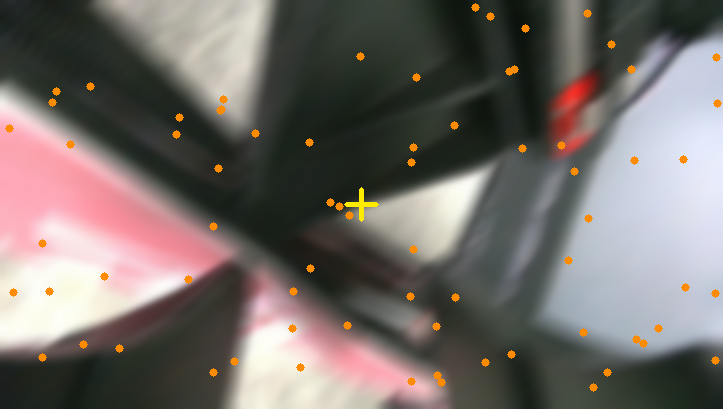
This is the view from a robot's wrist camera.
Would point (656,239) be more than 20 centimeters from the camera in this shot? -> Yes.
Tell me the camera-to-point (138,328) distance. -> ~7.9 centimeters.
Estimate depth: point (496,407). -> ~7.3 centimeters.
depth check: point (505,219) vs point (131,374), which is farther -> Point (505,219).
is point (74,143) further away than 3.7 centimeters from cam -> Yes.
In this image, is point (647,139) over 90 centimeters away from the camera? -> No.
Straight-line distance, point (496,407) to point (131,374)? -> ~6.4 centimeters.
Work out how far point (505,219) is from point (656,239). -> ~25.9 centimeters.
